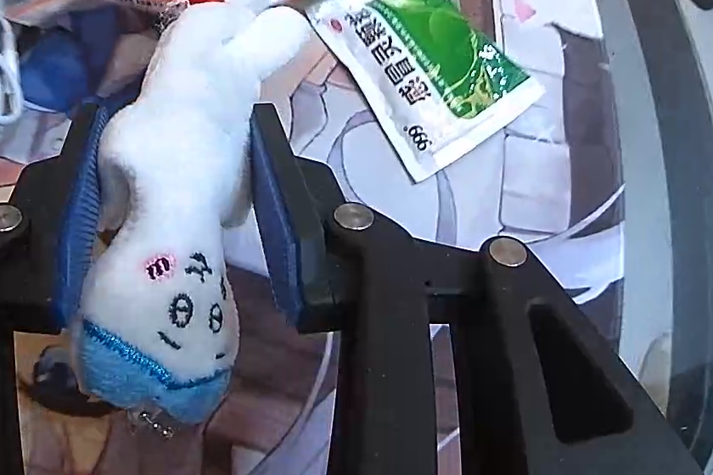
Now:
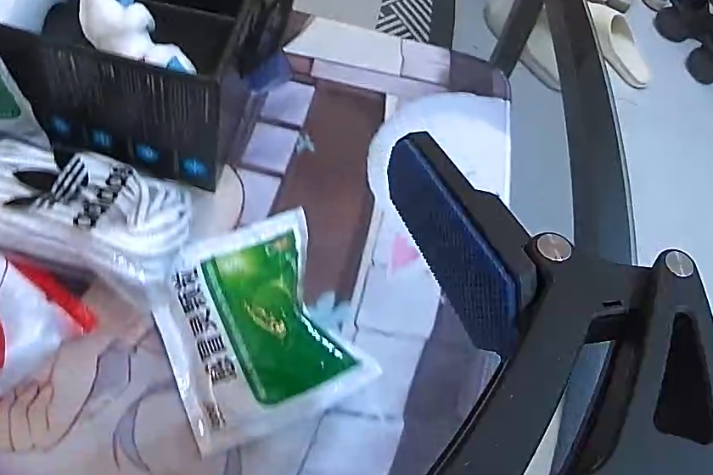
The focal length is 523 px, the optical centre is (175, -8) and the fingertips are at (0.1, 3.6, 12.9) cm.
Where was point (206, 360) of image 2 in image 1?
[398, 84]
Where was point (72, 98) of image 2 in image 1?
out of view
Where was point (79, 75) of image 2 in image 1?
out of view
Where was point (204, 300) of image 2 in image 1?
[383, 30]
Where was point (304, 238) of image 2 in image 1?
out of view
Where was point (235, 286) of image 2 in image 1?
[407, 16]
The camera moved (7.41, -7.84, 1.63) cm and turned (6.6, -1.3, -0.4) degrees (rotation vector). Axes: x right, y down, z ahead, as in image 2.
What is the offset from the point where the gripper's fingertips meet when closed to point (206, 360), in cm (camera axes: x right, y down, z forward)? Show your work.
Match in image 1: (398, 84)
Lens distortion: large, but it mostly cancels out here
Corrected for the turn = (398, 84) rotated by (-6.6, 1.3, 0.4) degrees = (418, 151)
Shift in x = 418 - 206 = 212 px
Pixels from centre = 418 - 175 = 243 px
Depth = (focal length · move right - pixels from centre · move ahead) / shift = (523 · 7.41 - 243 · 1.63) / 212 = (3875.43 - 396.09) / 212 = 3479.34 / 212 = 16.4 cm
Right of the camera ≈ 1.2 cm
Down from the camera ≈ 14.1 cm
From the fingertips = (right, down, depth) - fingertips = (1.2, 14.1, 16.4) - (0.1, 3.6, 12.9) = (1.1, 10.5, 3.5) cm
Would closing now pinch that exact spot? no
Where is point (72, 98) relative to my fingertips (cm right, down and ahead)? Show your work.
Match in image 1: out of view, so can't triangulate
Estimated depth ≈ 21.1 cm
Right of the camera ≈ -4.3 cm
Down from the camera ≈ 4.4 cm
From the fingertips = (right, down, depth) - fingertips = (-4.3, 4.4, 21.1) - (0.1, 3.6, 12.9) = (-4.4, 0.8, 8.2) cm
Would closing now pinch that exact spot? no
